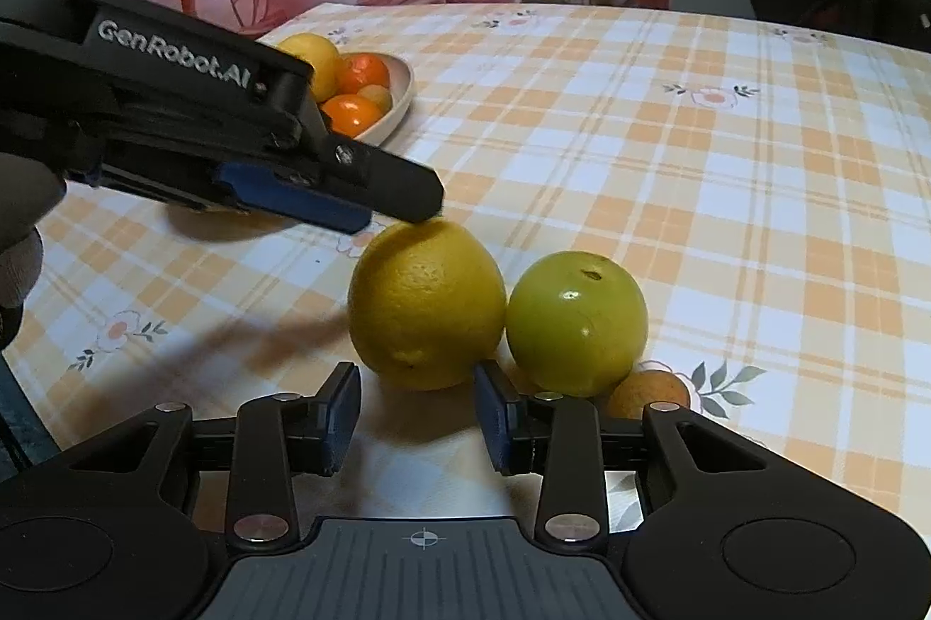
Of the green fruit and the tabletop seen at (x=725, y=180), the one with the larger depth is the tabletop.
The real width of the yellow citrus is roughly 1.9 inches.
